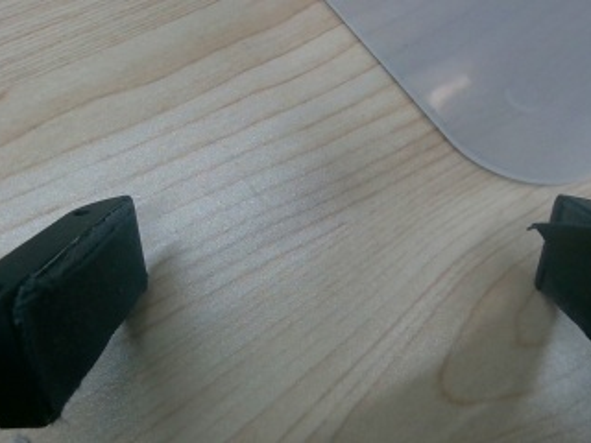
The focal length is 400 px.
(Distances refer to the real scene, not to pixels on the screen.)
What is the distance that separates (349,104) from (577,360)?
86mm

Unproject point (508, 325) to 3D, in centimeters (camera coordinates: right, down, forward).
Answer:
(5.0, 2.5, 9.2)

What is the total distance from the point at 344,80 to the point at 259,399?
90 millimetres

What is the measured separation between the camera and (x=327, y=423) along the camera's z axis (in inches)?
3.37

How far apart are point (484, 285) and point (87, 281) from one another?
0.281ft

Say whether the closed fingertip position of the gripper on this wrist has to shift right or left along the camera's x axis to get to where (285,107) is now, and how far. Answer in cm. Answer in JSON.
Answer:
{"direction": "left", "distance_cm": 1.7}

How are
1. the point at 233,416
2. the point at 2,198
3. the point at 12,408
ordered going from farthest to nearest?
1. the point at 2,198
2. the point at 233,416
3. the point at 12,408

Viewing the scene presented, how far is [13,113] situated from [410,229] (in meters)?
0.12

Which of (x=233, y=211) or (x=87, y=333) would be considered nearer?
(x=87, y=333)

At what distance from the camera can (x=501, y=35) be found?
12.4cm

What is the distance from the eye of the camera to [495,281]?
0.10 meters

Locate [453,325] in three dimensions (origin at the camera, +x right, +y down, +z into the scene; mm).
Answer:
(37, 24, 92)

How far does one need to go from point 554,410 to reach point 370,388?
41mm

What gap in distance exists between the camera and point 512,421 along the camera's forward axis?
0.08m

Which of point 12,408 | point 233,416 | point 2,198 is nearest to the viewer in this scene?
point 12,408

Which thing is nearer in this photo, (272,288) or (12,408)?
(12,408)

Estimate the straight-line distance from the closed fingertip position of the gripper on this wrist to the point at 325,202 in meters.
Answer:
0.01

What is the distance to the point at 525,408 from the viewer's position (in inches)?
3.36

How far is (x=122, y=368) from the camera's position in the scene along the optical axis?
0.299ft

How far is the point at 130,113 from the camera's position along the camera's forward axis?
11.6 cm

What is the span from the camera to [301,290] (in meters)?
0.10

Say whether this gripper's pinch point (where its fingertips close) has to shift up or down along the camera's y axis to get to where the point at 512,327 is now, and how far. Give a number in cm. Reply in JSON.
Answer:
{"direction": "down", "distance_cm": 2.3}

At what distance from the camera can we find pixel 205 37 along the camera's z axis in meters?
0.13

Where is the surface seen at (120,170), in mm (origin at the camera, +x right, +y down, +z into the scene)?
(-47, -14, 109)

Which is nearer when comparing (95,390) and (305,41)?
(95,390)

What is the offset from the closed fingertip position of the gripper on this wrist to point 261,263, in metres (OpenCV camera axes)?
(-0.023, 0.008, -0.012)

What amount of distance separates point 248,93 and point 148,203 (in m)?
0.04
